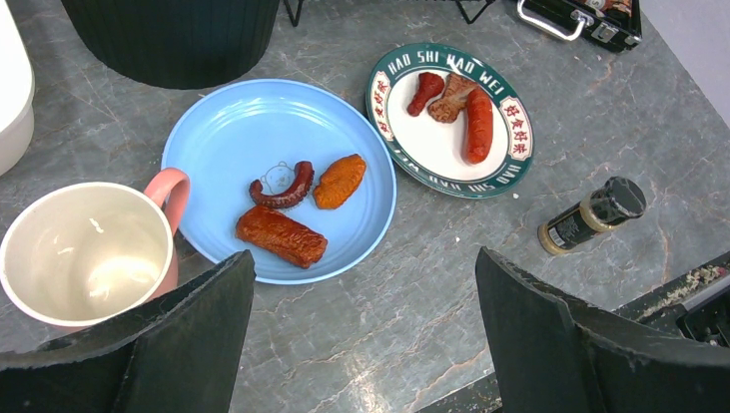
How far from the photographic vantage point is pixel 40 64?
378 mm

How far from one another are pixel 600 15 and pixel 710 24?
0.229 meters

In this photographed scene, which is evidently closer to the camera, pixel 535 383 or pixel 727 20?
pixel 535 383

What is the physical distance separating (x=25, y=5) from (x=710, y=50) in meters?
0.929

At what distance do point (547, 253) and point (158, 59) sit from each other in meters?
0.419

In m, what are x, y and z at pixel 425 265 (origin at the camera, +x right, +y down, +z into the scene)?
(0.057, 0.056, 0.406)

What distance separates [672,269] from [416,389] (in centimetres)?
36.0

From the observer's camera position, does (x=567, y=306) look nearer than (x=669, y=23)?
Yes

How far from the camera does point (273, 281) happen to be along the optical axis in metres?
0.329

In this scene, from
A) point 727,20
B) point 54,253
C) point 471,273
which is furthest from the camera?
point 727,20

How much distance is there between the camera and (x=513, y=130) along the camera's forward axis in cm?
49.7

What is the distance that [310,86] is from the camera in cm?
41.6

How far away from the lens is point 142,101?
39.2 centimetres

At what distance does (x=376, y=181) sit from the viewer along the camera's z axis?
41.2 centimetres

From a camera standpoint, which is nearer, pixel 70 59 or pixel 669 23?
pixel 70 59

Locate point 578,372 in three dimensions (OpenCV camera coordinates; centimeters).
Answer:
(3.8, 3.0, 7.7)

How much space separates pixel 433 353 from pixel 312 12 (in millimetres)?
394

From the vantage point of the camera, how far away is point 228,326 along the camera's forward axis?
12.1 cm

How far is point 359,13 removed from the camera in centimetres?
52.3

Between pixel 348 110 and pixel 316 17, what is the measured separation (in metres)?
0.152

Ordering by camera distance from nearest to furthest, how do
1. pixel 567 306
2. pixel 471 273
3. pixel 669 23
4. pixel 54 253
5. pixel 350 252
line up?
pixel 567 306 < pixel 54 253 < pixel 350 252 < pixel 471 273 < pixel 669 23

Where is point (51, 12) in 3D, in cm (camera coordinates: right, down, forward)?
(-29.1, -18.0, 40.2)

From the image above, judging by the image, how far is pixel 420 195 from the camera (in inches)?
17.25
